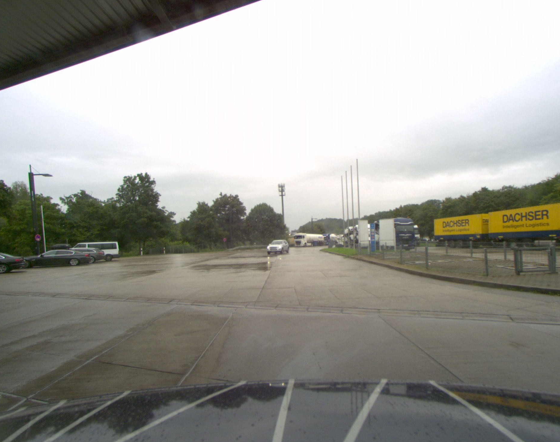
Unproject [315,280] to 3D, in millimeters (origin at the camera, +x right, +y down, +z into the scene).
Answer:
(1437, 2441, 10944)

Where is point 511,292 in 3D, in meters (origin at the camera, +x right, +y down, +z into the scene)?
(6.25, 1.92, 6.97)

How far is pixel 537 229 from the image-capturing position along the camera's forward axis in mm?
23284

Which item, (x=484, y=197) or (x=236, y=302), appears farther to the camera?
(x=484, y=197)

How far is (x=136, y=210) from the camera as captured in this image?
42.2m

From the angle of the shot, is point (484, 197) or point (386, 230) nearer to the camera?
point (386, 230)

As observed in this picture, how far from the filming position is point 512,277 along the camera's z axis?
27.8 feet

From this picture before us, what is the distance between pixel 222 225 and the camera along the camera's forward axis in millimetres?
62880

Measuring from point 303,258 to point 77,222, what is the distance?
33.7 m

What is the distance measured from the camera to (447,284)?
8.86 m

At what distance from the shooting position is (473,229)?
100 feet

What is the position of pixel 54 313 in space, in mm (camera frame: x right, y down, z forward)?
(-5799, 2383, 7156)

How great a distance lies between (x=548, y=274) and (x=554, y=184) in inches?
1694

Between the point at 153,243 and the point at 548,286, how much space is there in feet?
201

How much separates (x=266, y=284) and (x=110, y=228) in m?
44.6

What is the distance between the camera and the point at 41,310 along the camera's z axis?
7497 mm

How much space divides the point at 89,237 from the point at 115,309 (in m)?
39.6

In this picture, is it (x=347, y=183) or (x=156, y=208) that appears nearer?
(x=347, y=183)

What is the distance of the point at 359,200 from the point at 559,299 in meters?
23.3

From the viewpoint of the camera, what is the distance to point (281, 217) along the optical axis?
67.2 metres

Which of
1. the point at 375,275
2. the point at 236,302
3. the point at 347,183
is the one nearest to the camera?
the point at 236,302

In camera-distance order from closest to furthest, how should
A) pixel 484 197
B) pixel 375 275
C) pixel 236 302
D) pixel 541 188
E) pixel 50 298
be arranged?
pixel 236 302 < pixel 50 298 < pixel 375 275 < pixel 541 188 < pixel 484 197

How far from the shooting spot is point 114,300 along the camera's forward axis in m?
8.36
